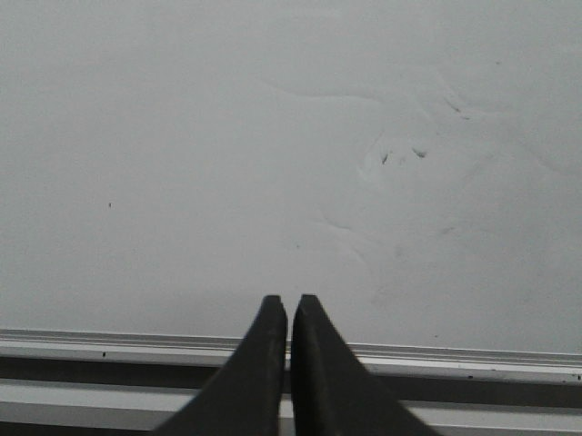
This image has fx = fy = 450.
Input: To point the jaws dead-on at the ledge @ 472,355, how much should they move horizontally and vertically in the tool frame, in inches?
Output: right: 4.1 inches and down: 4.0 inches
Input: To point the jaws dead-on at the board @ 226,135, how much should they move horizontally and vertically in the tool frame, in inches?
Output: left: 1.2 inches and up: 0.9 inches
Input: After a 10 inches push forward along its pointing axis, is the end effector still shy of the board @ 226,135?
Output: nope
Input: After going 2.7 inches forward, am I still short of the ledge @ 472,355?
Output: yep
